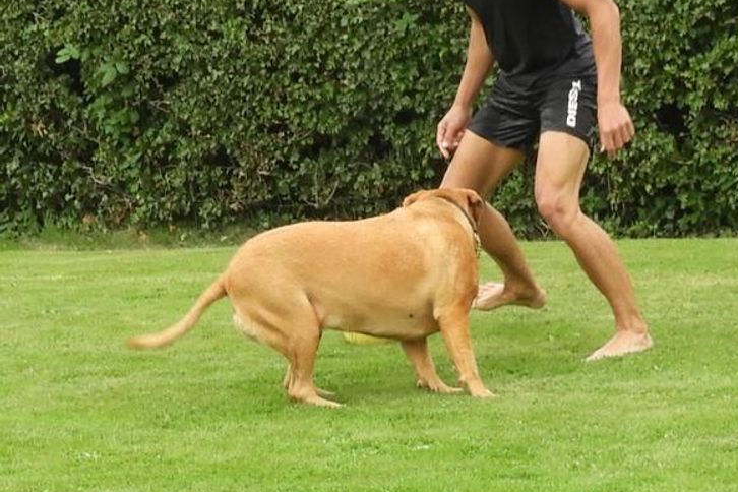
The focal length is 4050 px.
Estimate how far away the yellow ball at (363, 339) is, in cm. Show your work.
Edge pixels: (342, 336), (388, 341)
Physical size ≈ 22.8 cm
Size in the image = sqrt((388 - 342)^2 + (341 - 336)^2) = 46 px
Depth = focal length * physical size / size in the image = 4050 * 22.8 / 46 = 2007.4 cm
